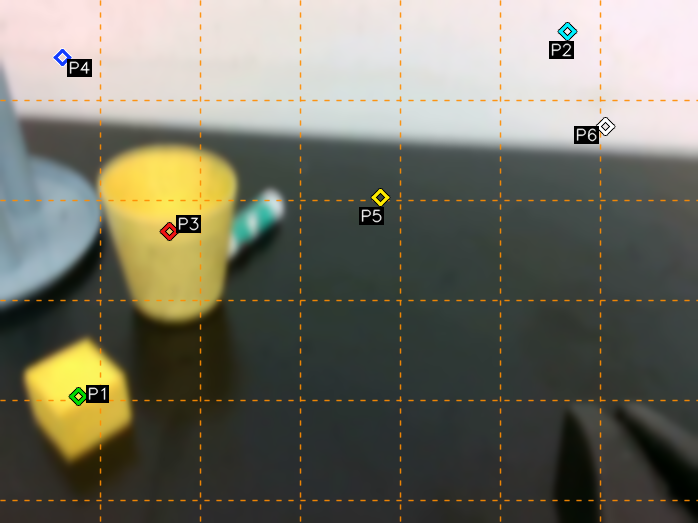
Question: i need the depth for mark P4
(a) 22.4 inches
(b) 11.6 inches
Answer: (a)

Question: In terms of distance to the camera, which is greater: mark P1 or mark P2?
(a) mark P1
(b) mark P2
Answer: (b)

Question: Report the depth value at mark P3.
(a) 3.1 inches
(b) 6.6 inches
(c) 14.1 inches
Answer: (c)

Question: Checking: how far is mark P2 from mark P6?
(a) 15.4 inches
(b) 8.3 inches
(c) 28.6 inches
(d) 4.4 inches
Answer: (d)

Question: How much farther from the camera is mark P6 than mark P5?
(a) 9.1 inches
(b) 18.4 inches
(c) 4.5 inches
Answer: (c)

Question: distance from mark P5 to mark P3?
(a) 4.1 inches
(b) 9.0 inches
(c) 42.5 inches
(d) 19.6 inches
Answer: (b)

